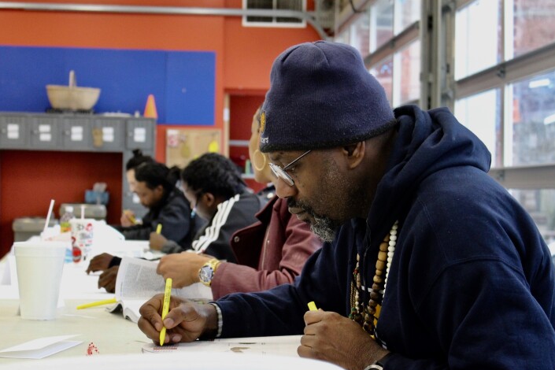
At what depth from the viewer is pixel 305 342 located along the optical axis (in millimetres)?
1457

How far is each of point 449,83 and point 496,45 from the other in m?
0.73

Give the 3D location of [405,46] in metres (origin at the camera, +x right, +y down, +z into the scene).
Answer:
(1.17, -1.27, 6.86)

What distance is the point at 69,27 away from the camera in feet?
32.3

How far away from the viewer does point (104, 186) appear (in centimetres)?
968

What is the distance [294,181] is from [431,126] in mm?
306

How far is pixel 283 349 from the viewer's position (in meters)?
1.58

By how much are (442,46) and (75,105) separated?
5051 mm

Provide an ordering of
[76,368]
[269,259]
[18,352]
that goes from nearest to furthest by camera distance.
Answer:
[76,368] → [18,352] → [269,259]

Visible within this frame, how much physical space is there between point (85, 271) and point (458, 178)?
2450 millimetres

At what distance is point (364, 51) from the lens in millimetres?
8725

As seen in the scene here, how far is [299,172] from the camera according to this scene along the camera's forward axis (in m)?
1.56

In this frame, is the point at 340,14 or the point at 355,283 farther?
the point at 340,14

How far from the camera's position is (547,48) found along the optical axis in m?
4.18

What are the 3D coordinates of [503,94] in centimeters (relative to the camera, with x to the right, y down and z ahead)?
(147, -59, 487)

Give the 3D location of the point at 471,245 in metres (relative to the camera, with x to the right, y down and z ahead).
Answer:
(0.30, 0.09, 1.17)

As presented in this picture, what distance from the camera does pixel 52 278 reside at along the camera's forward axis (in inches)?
80.4

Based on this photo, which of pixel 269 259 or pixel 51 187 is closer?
pixel 269 259

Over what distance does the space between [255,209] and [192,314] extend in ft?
6.29

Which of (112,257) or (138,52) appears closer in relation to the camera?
(112,257)

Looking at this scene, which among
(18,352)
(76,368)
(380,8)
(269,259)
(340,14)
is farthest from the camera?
(340,14)

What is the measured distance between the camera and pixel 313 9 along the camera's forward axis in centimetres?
1011

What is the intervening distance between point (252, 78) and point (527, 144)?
5892mm
